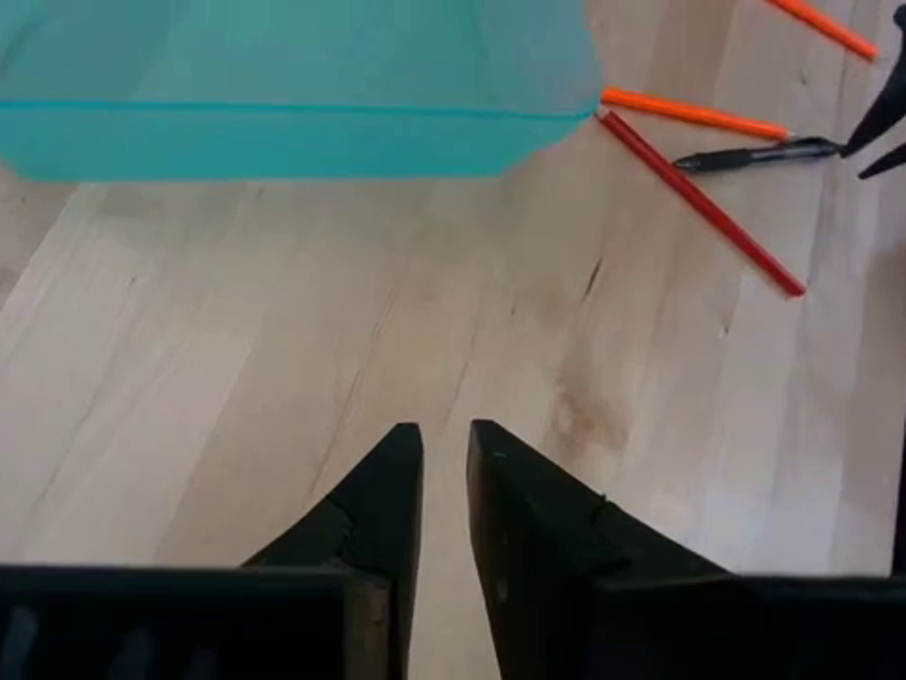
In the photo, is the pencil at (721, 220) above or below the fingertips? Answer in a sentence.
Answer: In the photo, the pencil at (721, 220) is above the fingertips.
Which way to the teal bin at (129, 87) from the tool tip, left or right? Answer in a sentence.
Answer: To grasp the teal bin at (129, 87), the jaws have to slide left.
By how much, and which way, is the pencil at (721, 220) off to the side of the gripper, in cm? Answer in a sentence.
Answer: With respect to the gripper tips, the lateral displacement of the pencil at (721, 220) is 18.7 centimetres right.
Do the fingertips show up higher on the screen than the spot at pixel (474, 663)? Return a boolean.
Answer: True.
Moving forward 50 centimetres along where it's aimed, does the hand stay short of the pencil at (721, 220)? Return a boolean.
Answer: false
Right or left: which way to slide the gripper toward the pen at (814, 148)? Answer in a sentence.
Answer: For alignment with the pen at (814, 148), the direction of travel is right.
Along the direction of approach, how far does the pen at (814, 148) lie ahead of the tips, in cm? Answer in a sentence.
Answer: The approach depth from the fingertips to the pen at (814, 148) is about 31.8 centimetres.
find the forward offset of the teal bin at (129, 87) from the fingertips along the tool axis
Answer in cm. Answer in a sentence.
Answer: In the pointing direction, the distance still to close between the jaws and the teal bin at (129, 87) is 20.1 centimetres.
